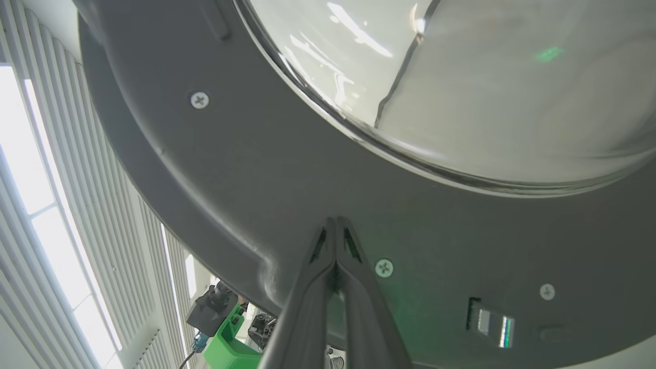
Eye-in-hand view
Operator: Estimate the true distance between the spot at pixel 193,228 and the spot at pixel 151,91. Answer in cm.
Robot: approx 6.4 cm
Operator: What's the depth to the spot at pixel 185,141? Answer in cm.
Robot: 10.8 cm from the camera.
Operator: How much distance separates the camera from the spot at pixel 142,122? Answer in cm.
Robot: About 10.8 cm from the camera.
